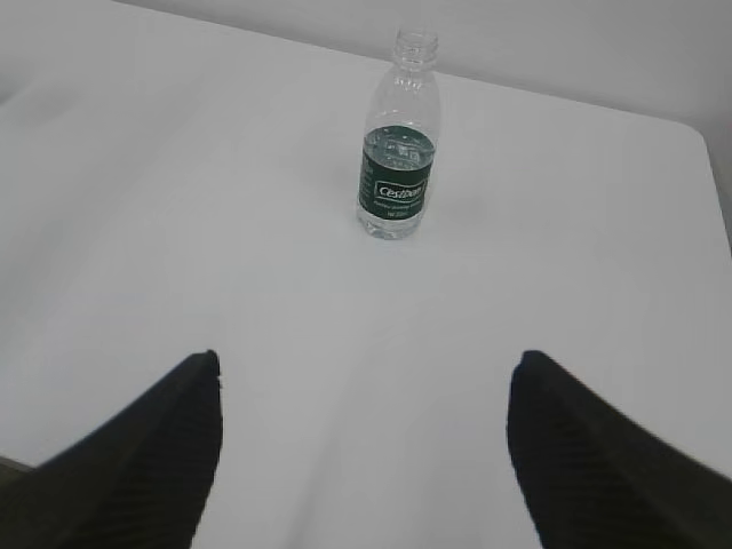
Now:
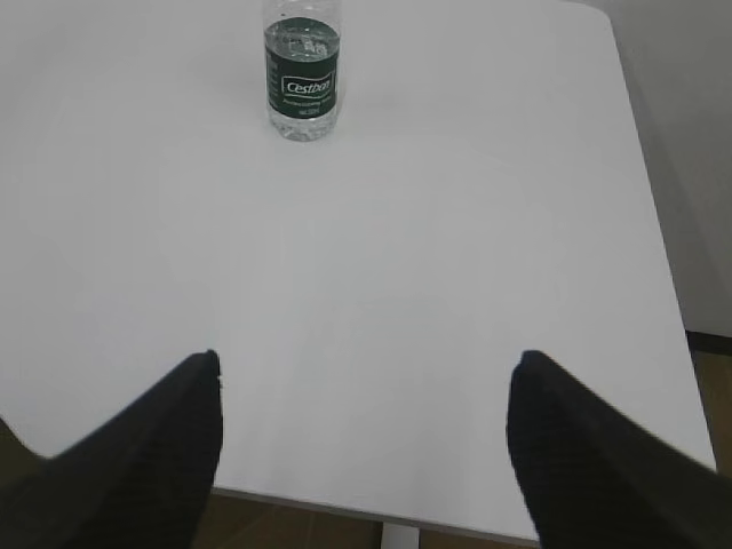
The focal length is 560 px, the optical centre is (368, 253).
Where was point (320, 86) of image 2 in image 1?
[411, 192]
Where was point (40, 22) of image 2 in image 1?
[157, 104]
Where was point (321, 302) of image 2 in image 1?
[392, 412]
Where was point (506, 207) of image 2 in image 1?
[590, 330]
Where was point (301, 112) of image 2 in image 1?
[389, 214]
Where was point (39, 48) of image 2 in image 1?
[153, 129]
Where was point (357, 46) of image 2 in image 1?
[446, 148]
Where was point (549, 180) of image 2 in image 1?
[637, 305]
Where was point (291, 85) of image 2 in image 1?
[383, 189]
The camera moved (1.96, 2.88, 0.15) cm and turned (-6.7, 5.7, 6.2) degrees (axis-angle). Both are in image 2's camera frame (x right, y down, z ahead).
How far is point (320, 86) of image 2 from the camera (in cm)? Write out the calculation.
Match in image 1: (411, 192)
Lens distortion: small
Without the rotation = (411, 192) rotated by (6.7, -5.7, -6.2) degrees = (345, 123)
Shift in y = 123 - 86 = 37 px
Pixels from centre = 123 - 253 = -130 px
Depth = (focal length * move down - pixels from centre * move ahead) / shift = (560 * 2.88 - (-130) * 0.15) / 37 = (1612.8 - (-19.5)) / 37 = 1632.3 / 37 = 44.1 cm
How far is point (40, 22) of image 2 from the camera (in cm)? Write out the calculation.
Match in image 1: (157, 104)
Lens distortion: small
Without the rotation = (157, 104) rotated by (6.7, -5.7, -6.2) degrees = (61, 52)
Shift in y = 52 - 22 = 30 px
Pixels from centre = 52 - 253 = -201 px
Depth = (focal length * move down - pixels from centre * move ahead) / shift = (560 * 2.88 - (-201) * 0.15) / 30 = (1612.8 - (-30.15)) / 30 = 1642.95 / 30 = 54.8 cm
